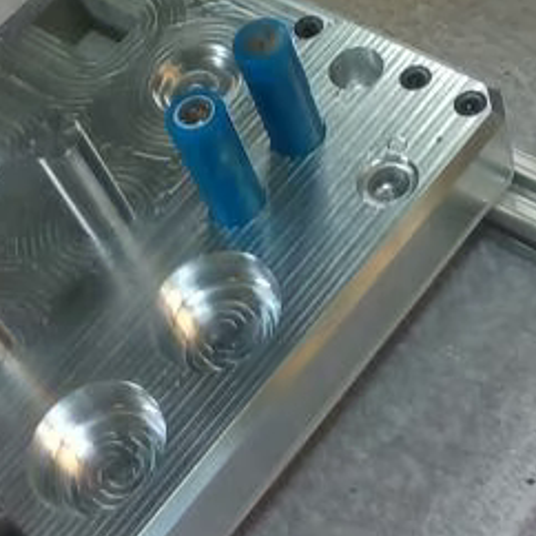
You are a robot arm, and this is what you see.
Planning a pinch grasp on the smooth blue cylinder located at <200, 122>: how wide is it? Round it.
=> Around 2 cm across.
